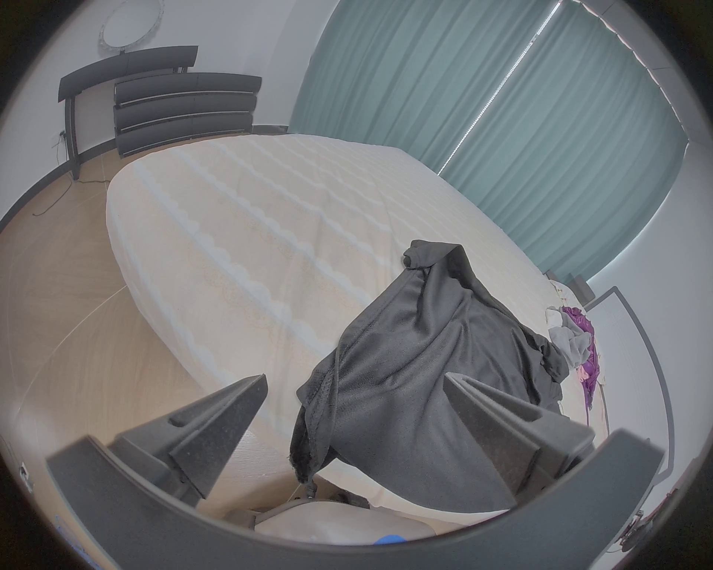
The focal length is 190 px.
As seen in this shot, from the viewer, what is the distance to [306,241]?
0.229 metres

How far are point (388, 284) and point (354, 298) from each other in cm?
5.8

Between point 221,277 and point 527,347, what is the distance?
1.679 feet

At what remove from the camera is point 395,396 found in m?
0.148

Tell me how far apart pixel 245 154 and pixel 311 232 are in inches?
9.72

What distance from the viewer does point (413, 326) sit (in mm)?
210

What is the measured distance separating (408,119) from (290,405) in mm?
1840

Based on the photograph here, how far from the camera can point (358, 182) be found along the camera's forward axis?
0.410 meters

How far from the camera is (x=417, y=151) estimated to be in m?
1.336

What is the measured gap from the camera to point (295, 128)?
1679mm

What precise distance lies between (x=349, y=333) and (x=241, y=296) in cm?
10.4

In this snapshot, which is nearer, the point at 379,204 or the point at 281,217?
the point at 281,217

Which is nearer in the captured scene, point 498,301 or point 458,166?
point 498,301

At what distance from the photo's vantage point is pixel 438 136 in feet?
3.909

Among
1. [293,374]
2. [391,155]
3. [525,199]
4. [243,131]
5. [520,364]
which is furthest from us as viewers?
[243,131]

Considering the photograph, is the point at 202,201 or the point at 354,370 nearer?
the point at 354,370

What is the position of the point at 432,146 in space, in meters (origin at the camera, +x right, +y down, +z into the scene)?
(0.601, -1.095, 1.255)

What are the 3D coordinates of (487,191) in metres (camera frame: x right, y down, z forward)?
(1.034, -0.737, 1.238)

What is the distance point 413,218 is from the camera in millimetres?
415

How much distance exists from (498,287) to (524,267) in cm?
61.9

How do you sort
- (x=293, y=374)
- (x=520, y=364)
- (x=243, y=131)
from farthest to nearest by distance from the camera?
(x=243, y=131)
(x=520, y=364)
(x=293, y=374)

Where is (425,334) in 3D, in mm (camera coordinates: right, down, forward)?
(73, 53, 194)

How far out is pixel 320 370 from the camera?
0.141m
